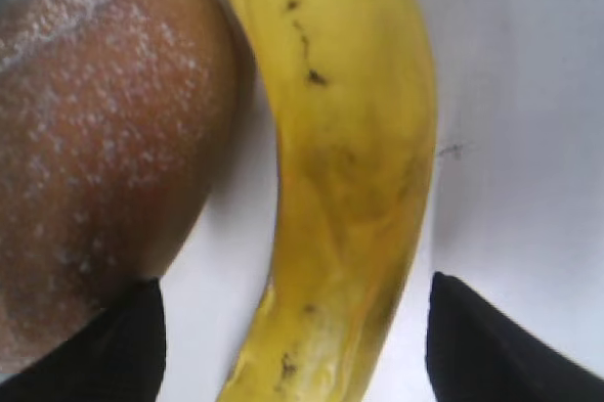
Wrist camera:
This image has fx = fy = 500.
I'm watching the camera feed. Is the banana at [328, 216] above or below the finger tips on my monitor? above
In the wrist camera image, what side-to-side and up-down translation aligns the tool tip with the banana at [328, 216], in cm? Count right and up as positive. [0.7, 2.7]
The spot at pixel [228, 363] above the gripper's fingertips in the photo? no
